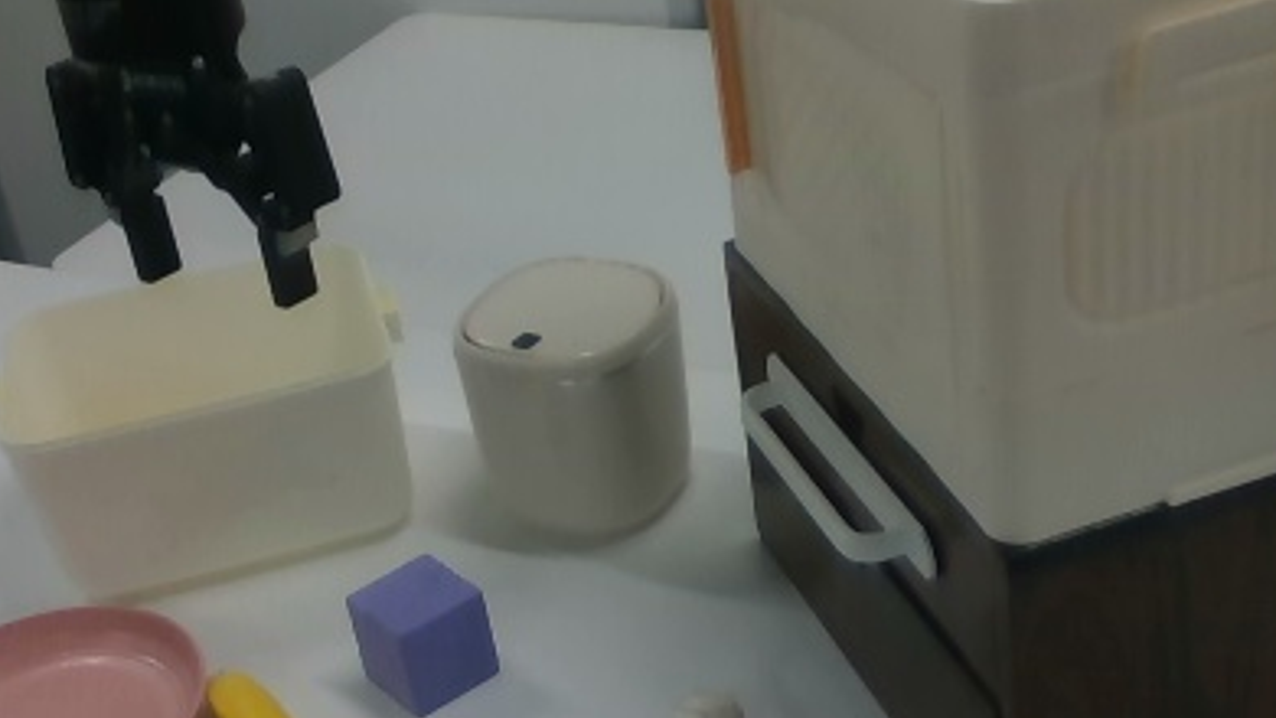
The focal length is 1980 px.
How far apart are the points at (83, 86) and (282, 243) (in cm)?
12.7
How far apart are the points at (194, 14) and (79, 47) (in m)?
0.05
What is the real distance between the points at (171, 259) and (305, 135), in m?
0.13
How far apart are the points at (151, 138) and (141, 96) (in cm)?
1.9
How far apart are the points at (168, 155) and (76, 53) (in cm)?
5.9
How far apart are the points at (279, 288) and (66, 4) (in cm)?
14.6
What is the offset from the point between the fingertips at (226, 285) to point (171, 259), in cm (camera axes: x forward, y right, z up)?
2.6, -3.2, 1.5
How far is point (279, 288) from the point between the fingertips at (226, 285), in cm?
5.1
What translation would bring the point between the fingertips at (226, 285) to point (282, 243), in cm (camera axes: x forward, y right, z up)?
-4.9, 3.4, 1.4
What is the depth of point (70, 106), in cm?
89.2
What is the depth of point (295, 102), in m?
0.83
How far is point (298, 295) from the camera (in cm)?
86.6
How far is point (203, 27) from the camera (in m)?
0.82
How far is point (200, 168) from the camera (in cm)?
84.8
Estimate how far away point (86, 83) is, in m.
0.89
